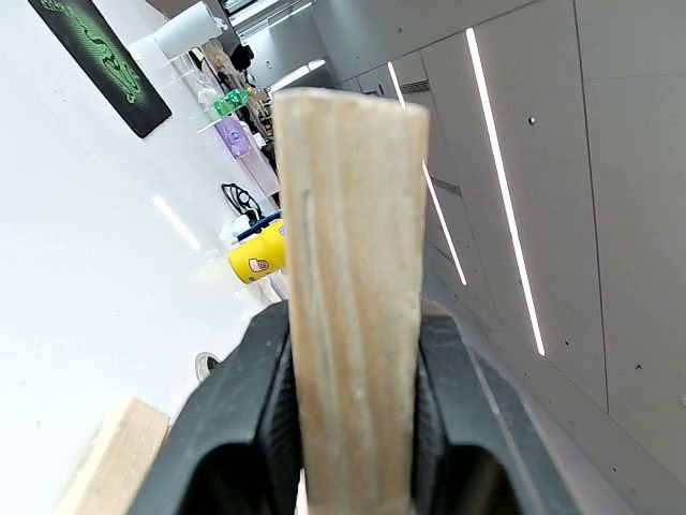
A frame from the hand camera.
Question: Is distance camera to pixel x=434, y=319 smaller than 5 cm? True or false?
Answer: False.

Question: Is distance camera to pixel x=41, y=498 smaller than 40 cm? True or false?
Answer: True.

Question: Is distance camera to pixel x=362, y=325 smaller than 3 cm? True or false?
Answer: False.

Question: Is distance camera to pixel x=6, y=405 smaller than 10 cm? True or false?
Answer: False.

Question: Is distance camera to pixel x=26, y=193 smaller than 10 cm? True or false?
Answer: False.

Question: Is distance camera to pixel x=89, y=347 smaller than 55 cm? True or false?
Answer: True.

